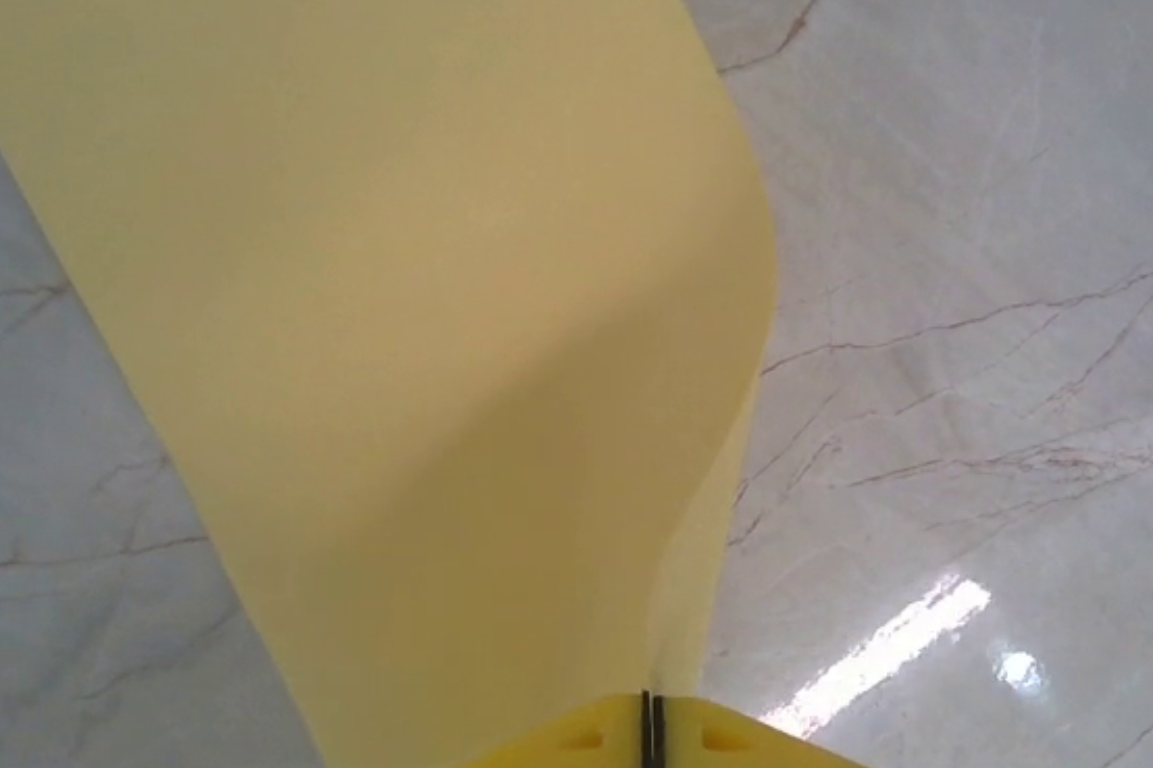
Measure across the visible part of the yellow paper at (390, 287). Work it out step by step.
Actual size ≈ 10.5 cm
Endpoints: (145, 410), (734, 116)
Size in pixels = √((734 − 145)² + (410 − 116)²) = 658 px
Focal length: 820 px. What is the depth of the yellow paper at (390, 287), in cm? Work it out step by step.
Distance from the camera = focal length × actual size / size in pixels = 820 × 10.5 / 658 = 13.1 cm
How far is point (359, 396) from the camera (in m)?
0.125
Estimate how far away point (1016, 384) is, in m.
0.148
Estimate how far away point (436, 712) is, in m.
0.125
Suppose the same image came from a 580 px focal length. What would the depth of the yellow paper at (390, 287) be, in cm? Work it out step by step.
Distance from the camera = focal length × actual size / size in pixels = 580 × 10.5 / 658 = 9.3 cm
